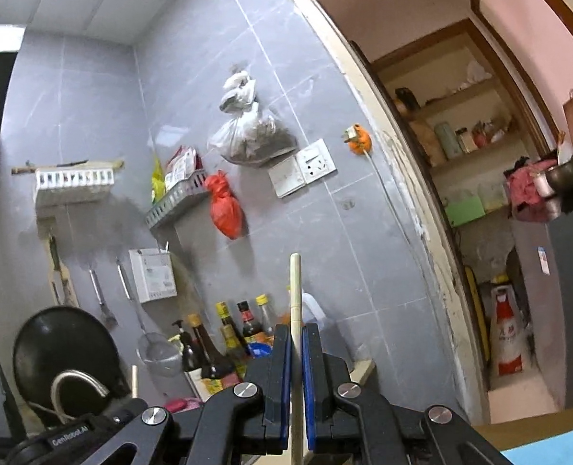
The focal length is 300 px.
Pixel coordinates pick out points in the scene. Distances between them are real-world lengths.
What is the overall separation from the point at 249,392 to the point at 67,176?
0.818 meters

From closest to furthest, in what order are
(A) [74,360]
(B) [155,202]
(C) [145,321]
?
1. (A) [74,360]
2. (C) [145,321]
3. (B) [155,202]

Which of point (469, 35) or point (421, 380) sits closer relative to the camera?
point (421, 380)

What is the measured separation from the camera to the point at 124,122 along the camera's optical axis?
0.970 metres

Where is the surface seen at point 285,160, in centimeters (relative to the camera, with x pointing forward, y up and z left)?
(72.7, 18.1, 0.3)

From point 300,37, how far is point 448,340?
2.785ft

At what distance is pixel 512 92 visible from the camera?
1246mm

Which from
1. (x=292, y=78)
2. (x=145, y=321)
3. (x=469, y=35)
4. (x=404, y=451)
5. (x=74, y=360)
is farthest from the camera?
(x=469, y=35)

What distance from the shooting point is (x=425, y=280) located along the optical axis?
58.9 cm

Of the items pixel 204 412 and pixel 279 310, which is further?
pixel 279 310

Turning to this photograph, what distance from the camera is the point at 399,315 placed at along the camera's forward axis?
2.044 feet

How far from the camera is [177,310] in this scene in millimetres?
875

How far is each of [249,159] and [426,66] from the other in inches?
67.54

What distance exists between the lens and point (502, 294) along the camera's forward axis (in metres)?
1.249

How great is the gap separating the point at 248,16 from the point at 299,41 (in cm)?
24.0

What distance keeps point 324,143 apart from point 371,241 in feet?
0.832

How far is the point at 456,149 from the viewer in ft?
5.181

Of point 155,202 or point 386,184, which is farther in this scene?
point 155,202

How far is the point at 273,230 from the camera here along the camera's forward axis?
0.778 meters

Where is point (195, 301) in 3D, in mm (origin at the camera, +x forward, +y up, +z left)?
(914, -221, 300)

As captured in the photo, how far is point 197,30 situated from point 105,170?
618 millimetres

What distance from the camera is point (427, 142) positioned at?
5.465 ft

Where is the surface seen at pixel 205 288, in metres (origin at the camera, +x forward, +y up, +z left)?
(0.953, -0.186, 0.272)
